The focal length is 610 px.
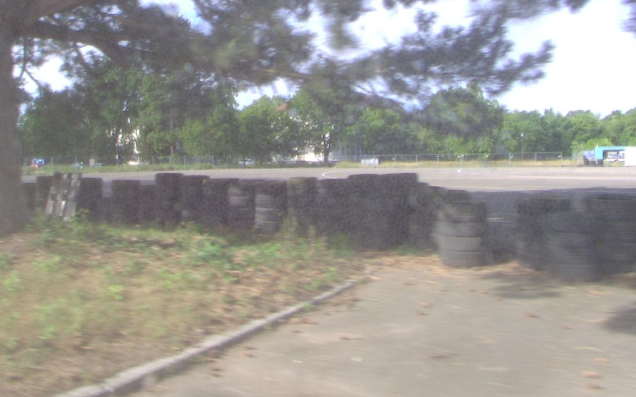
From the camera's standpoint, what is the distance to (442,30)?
11455 millimetres

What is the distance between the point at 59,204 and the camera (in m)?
13.7

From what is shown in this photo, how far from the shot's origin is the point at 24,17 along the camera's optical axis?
6944mm

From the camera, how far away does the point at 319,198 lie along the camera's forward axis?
11.1 m

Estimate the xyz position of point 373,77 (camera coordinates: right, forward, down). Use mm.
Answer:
(546, 6228, -1180)

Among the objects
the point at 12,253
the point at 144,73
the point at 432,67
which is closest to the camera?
the point at 12,253

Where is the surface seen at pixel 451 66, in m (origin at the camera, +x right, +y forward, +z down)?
(2.35, 11.18, -2.28)

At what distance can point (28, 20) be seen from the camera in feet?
23.0

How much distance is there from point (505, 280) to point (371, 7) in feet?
12.7

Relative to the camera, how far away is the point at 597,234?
24.6 feet

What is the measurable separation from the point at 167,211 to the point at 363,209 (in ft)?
16.1

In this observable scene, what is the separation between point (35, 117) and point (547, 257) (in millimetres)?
11215

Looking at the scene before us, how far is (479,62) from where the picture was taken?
10105 millimetres

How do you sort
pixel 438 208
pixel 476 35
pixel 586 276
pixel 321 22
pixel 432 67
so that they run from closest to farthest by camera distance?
pixel 321 22
pixel 586 276
pixel 438 208
pixel 432 67
pixel 476 35

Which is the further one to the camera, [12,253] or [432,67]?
[432,67]

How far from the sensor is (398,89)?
1163cm

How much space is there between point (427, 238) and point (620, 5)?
558cm

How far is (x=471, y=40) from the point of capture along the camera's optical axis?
10.9 metres

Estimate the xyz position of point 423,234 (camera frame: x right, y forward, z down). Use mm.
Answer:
(1557, 9523, 506)

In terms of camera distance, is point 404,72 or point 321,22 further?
point 404,72

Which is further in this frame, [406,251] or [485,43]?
[485,43]

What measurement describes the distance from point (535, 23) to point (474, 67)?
18.6 feet

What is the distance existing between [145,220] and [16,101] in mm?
6286
